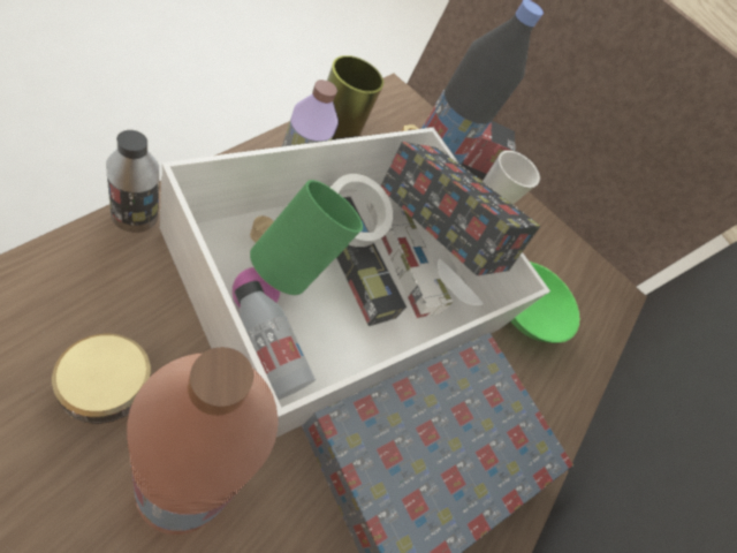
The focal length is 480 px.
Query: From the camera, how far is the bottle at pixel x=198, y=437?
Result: Close to 25.0 cm.
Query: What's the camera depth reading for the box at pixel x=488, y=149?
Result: Maybe 85.6 cm.
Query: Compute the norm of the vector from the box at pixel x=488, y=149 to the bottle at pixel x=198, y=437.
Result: Roughly 74.4 cm in a straight line.
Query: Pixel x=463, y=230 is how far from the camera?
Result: The depth is 59.8 cm.
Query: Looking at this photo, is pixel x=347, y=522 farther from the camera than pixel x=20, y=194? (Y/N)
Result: N.
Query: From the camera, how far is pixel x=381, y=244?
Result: I'd estimate 73.3 cm.
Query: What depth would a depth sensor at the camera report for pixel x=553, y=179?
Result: The camera is 103.2 cm from pixel x=553, y=179.
